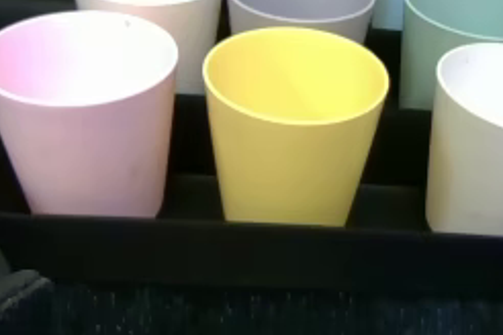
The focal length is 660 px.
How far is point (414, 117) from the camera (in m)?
0.336
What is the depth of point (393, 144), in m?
0.344
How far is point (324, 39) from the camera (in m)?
0.307
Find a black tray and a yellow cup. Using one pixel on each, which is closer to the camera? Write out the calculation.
Black tray: at (381, 254), depth ~ 27.8 cm
Yellow cup: at (295, 78), depth ~ 31.6 cm
Comparison: 27.8 < 31.6
Closer: black tray
